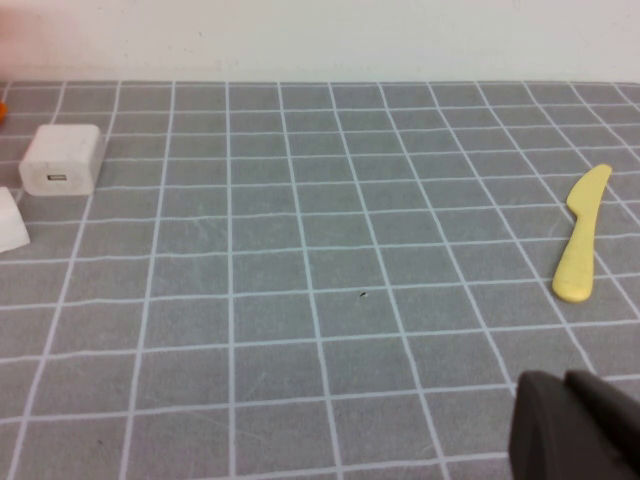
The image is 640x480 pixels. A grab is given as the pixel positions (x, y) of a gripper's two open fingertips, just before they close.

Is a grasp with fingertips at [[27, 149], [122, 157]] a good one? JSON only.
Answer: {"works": true}

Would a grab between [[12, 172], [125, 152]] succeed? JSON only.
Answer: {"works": true}

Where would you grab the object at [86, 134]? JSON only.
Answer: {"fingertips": [[8, 167], [125, 171]]}

